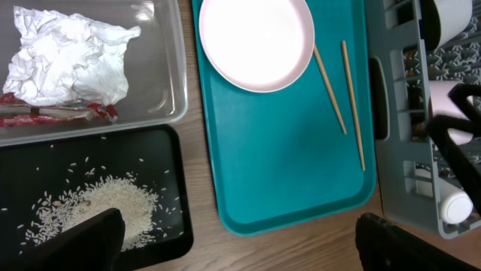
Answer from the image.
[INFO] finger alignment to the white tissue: left by 204 millimeters, up by 20 millimeters
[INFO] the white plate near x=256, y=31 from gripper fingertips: 353 millimeters
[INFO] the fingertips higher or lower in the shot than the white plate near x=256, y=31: lower
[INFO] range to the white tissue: 281 millimeters
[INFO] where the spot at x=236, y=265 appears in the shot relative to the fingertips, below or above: below
